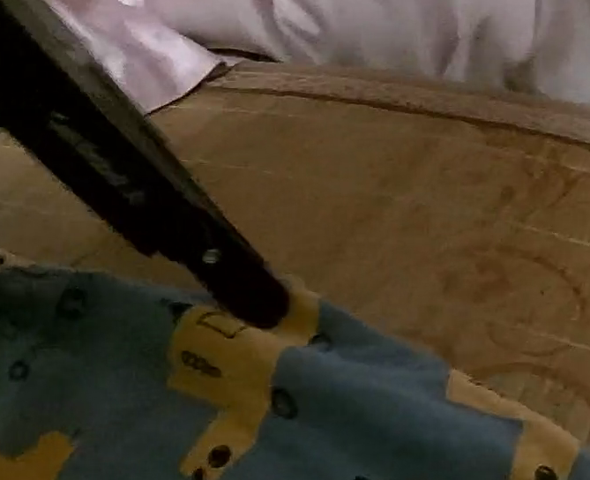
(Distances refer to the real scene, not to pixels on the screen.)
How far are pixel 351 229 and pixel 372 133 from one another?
94mm

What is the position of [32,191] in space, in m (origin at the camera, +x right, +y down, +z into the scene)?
(-0.155, -0.033, 0.368)

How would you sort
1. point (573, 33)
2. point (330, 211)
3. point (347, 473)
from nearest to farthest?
point (347, 473)
point (330, 211)
point (573, 33)

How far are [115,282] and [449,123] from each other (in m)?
0.213

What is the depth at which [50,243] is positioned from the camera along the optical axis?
1.033 ft

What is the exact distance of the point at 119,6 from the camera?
48.1cm

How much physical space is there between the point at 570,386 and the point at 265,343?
0.098 meters

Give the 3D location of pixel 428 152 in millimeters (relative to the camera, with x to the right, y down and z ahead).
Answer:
(67, -46, 336)

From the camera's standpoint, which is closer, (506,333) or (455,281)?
(506,333)

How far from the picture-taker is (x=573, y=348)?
0.682 feet

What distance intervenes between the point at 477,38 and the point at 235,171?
0.179 m

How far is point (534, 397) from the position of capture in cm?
19.2

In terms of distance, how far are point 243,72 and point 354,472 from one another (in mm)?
352

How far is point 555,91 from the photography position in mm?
372

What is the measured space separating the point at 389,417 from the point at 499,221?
0.134 metres

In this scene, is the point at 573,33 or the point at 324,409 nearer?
the point at 324,409

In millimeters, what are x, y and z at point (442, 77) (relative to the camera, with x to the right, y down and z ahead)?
(95, -112, 431)

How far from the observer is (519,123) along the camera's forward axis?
0.351 meters

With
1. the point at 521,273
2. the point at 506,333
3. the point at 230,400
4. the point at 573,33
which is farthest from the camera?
the point at 573,33

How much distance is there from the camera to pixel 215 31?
0.471 m

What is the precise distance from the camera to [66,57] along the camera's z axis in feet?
0.448

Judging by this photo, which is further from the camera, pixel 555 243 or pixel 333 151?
pixel 333 151

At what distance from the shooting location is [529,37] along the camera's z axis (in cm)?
36.1
